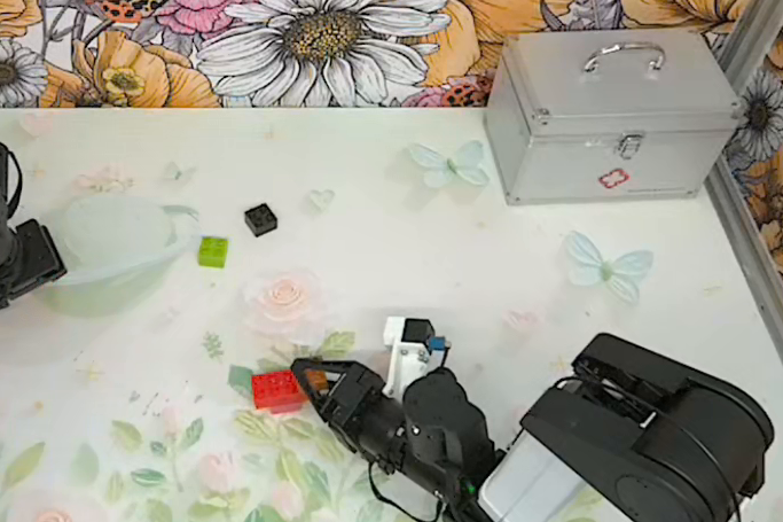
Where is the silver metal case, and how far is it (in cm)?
(608, 116), 106.3 cm
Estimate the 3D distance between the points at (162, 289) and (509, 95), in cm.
49.8
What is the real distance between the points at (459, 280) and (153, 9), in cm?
52.1
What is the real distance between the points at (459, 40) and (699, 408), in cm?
71.7
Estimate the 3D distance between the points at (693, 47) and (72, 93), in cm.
83.6
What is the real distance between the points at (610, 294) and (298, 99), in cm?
50.1
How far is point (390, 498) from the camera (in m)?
0.829
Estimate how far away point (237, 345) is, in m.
1.008
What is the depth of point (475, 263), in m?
1.093
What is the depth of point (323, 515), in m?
0.886
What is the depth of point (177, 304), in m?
1.047
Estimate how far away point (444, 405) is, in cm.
75.6
